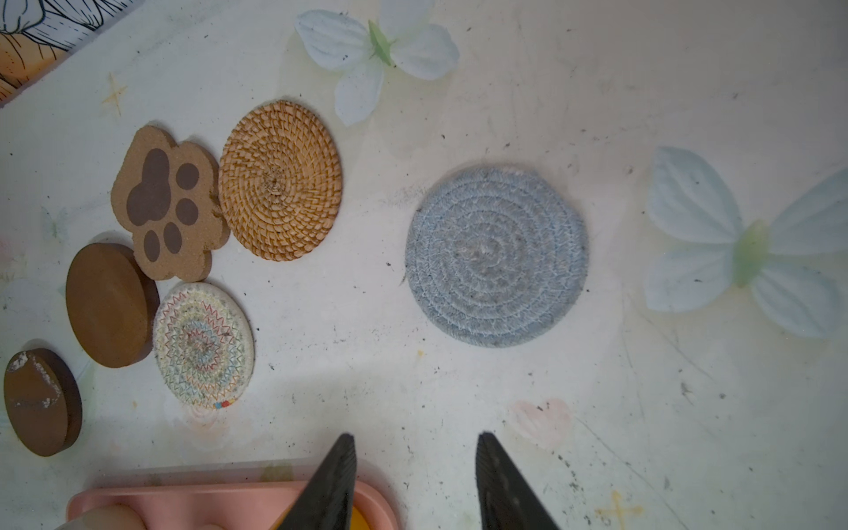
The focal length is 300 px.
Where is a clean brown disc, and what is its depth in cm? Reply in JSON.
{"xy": [110, 293], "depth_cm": 27.1}
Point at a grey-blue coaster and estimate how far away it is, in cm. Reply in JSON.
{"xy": [496, 240], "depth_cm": 18.1}
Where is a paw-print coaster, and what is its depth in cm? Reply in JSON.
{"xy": [166, 206], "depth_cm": 25.0}
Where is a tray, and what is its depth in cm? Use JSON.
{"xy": [240, 506], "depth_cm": 26.0}
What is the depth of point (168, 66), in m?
0.245
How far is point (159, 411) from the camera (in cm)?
28.3
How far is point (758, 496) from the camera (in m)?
0.161
